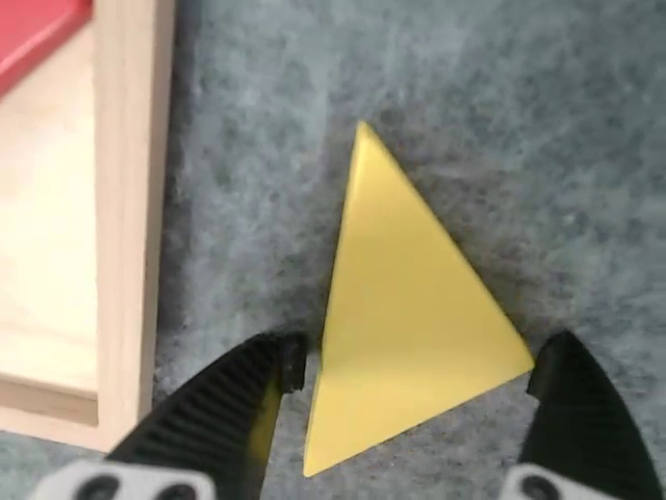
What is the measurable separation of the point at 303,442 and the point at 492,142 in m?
0.098

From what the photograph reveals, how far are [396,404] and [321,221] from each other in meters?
0.051

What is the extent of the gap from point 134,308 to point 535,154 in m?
0.090

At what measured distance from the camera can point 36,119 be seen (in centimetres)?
9.4

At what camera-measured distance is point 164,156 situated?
0.095 metres

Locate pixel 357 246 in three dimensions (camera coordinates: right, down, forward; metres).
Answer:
(0.003, -0.001, 0.099)

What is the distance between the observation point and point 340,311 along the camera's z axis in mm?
106

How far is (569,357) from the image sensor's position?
0.102 meters

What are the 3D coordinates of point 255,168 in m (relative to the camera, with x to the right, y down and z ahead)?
(-0.018, -0.017, 0.097)

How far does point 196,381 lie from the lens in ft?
0.311

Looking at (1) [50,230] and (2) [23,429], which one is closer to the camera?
(1) [50,230]

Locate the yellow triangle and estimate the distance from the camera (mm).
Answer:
[401,292], 102 mm

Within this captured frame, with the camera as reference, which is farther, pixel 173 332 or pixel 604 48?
pixel 173 332

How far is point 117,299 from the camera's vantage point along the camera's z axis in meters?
0.103

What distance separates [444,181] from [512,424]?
0.075m

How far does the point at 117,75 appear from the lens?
8.0 cm

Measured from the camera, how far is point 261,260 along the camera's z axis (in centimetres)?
10.7

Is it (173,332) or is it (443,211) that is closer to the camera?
(443,211)
